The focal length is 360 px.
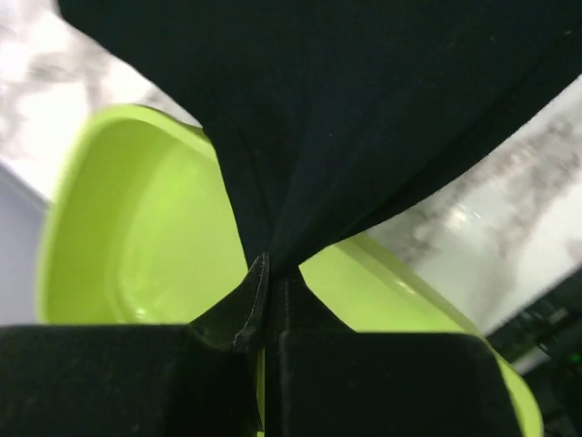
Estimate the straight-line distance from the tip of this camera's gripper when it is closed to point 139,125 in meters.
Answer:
0.152

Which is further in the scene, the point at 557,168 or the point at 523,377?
the point at 523,377

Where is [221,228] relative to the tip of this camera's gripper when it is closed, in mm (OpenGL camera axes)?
(-57, 14, -164)

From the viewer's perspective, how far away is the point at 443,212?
250mm

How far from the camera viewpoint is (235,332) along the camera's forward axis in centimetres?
7.4

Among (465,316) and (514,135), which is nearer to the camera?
(514,135)

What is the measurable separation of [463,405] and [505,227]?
24.7 centimetres

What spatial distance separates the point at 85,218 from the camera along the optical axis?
288 mm

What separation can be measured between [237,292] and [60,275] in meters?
0.281

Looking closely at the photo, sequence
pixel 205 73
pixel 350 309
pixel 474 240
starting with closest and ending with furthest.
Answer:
pixel 474 240 → pixel 205 73 → pixel 350 309

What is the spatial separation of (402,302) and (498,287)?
69 millimetres

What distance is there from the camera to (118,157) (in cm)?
26.2

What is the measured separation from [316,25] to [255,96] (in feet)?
0.208

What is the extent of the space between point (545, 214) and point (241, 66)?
0.762 ft

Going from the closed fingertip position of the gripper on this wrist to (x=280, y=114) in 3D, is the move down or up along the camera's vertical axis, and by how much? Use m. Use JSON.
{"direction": "up", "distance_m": 0.097}

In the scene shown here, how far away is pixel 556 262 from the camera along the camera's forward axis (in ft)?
0.775

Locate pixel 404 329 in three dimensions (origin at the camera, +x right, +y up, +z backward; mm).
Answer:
(90, -86, -287)

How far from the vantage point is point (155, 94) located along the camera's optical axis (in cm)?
29.8

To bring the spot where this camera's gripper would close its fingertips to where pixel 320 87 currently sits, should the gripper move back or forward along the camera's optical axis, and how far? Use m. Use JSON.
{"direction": "forward", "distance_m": 0.096}

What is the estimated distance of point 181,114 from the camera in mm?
296

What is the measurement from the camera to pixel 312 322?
81 millimetres

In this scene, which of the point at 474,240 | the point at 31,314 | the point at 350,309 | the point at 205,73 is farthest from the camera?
the point at 31,314

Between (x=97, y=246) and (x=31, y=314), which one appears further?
(x=31, y=314)

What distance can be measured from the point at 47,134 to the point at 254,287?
359mm

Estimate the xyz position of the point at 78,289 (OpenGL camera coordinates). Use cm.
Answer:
(-20.5, -6.4, -33.6)

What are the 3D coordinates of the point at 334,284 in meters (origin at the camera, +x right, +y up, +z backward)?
(0.034, -0.051, -0.295)

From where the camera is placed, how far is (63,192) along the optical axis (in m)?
0.257
